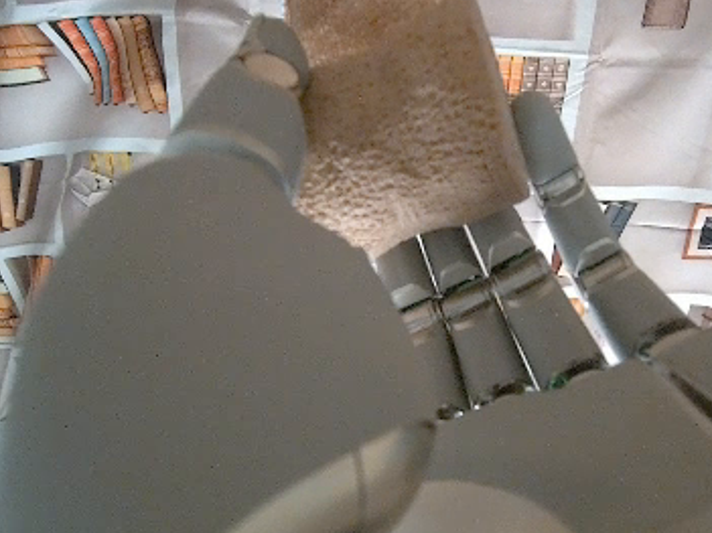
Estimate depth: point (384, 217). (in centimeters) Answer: 12.4 centimeters
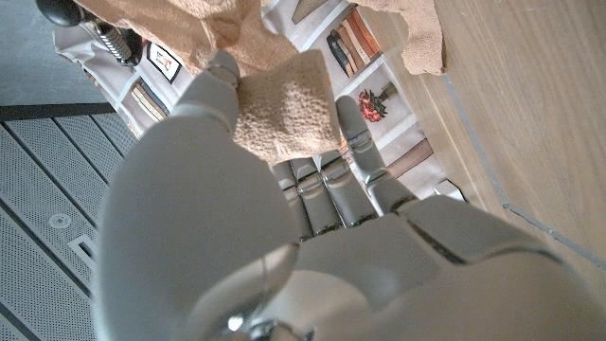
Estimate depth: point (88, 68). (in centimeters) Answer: 77.0 centimeters
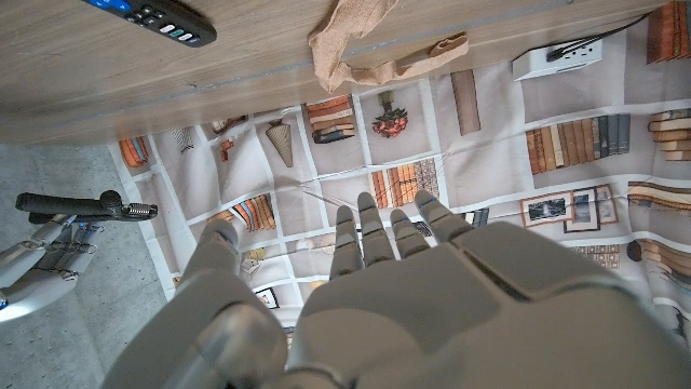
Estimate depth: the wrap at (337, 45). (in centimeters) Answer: 33.9 centimeters
